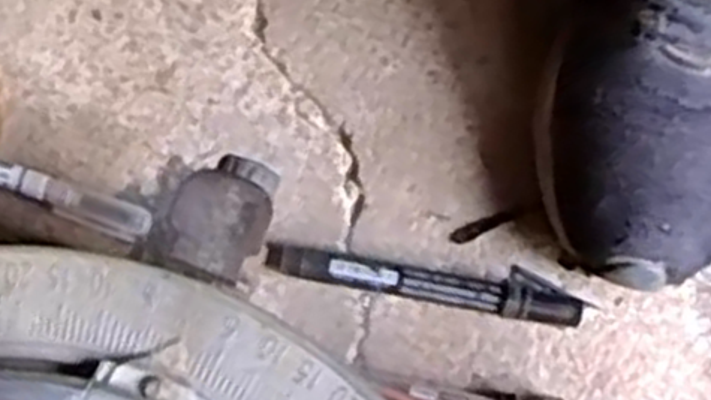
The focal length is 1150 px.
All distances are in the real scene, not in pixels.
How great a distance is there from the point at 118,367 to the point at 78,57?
7.20 inches

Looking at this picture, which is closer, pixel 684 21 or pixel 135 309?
pixel 135 309

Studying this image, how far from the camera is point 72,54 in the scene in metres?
0.516

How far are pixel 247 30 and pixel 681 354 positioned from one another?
23.9 cm

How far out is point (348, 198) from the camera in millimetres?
508

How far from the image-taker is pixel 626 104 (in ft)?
1.546

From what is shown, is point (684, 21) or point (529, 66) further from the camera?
point (529, 66)

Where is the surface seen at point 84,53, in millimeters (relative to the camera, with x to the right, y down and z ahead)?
(-122, -65, 517)

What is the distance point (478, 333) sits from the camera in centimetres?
49.5

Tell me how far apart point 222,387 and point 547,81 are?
207 millimetres

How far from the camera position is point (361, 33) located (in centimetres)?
52.7

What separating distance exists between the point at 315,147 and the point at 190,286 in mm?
132

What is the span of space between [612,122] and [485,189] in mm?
65

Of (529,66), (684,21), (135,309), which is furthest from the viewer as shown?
(529,66)

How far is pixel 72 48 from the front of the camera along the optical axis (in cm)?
51.7

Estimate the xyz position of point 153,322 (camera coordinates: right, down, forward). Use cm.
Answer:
(-7.1, 4.3, 39.7)

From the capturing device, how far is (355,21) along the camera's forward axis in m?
0.527

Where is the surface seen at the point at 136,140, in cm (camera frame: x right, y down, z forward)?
(-9.7, -2.6, 50.8)

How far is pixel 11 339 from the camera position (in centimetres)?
39.4

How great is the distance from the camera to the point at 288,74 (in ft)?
1.706

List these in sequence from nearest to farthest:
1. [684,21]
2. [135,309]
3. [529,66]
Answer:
[135,309], [684,21], [529,66]

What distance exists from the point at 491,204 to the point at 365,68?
3.30 inches

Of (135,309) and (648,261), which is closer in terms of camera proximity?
(135,309)
